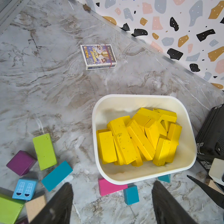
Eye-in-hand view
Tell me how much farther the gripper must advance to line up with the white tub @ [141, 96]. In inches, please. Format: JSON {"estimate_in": 8.2}
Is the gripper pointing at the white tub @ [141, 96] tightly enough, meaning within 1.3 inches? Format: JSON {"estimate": false}
